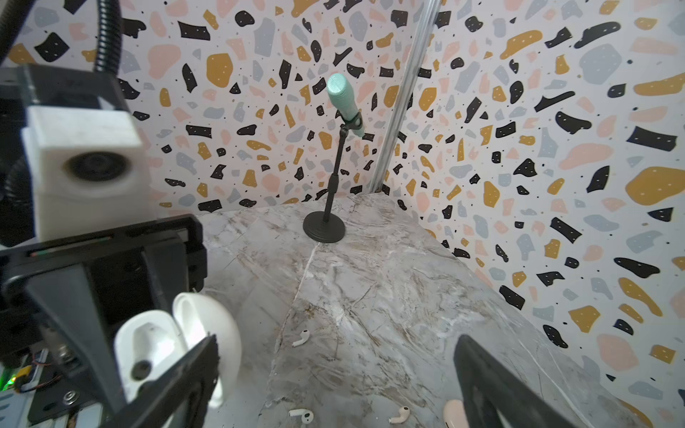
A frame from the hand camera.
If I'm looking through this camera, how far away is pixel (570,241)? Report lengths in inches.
The camera is 19.5 inches from pixel (570,241).
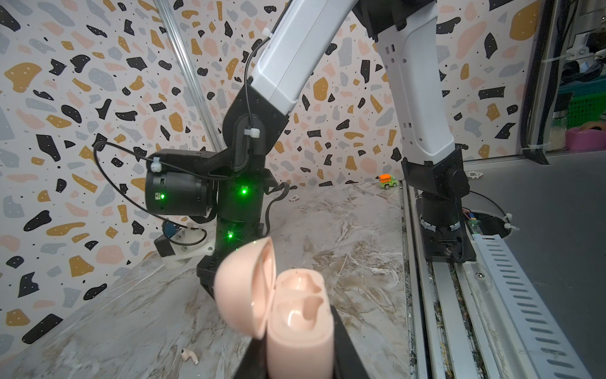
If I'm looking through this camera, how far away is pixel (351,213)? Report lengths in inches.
The camera is 21.8 inches from pixel (351,213).
